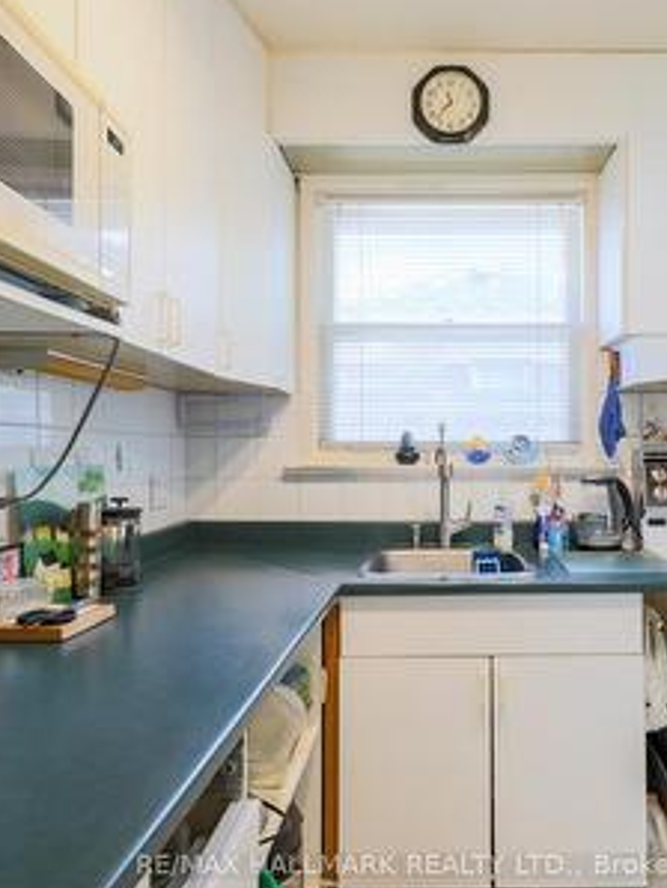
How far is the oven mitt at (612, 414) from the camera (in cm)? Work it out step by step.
Edge pixels: (612, 379), (611, 459)
Physical size: about 26.8 cm
Size in the image = sqrt((612 - 611)^2 + (459 - 379)^2) = 80 px
Focal length: about 710 px
Distance from the camera = focal length * physical size / size in the image = 710 * 26.8 / 80 = 237.8 cm
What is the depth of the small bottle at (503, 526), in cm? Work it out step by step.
Edge pixels: (502, 502), (502, 551)
Physical size: about 16.4 cm
Size in the image = 551 - 502 = 49 px
Distance from the camera = focal length * physical size / size in the image = 710 * 16.4 / 49 = 237.6 cm
